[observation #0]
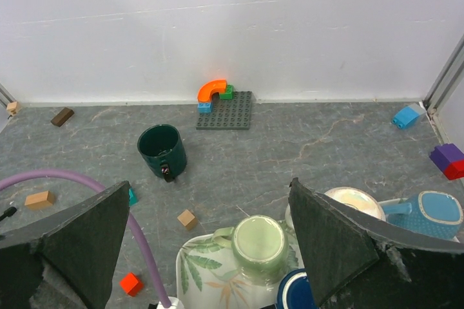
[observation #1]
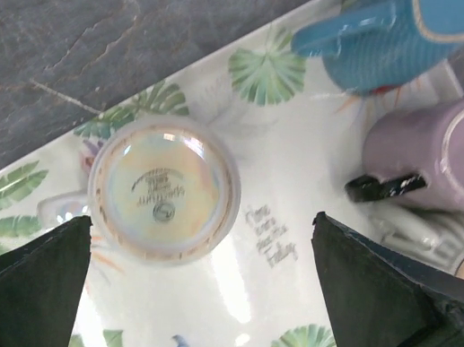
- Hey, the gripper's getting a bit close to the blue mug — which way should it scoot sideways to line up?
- right
